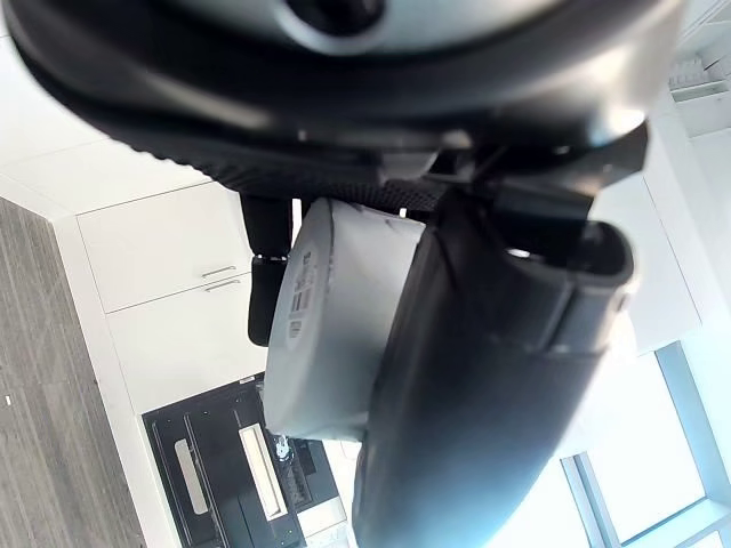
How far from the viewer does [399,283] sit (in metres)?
0.08

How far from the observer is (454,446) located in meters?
0.06

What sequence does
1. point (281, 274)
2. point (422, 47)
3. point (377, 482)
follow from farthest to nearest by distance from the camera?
point (281, 274) → point (377, 482) → point (422, 47)

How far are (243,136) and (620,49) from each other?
1.95 inches

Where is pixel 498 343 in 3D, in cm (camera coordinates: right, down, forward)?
(1.7, 0.8, 5.1)

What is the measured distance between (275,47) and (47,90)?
3.6 centimetres

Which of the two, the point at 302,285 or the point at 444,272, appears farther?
the point at 302,285

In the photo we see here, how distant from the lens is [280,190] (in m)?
0.10

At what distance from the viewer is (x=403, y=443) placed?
0.06m

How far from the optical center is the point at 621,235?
59 mm

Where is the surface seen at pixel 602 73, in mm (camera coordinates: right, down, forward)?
(28, -27, 43)

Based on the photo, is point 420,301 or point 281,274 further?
point 281,274

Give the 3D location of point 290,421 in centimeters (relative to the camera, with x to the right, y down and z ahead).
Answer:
(-2.1, 3.2, 8.3)

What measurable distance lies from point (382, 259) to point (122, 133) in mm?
54

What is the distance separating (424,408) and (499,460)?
17mm

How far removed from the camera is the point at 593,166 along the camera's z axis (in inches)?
2.04

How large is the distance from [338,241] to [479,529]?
0.07 metres

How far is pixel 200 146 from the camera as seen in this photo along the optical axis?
0.05 metres

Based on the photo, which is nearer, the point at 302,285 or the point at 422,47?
the point at 422,47

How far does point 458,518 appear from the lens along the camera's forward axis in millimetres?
69

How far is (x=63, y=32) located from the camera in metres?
0.04

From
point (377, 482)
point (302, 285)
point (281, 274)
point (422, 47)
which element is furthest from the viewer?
point (281, 274)

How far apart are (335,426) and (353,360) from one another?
0.057ft
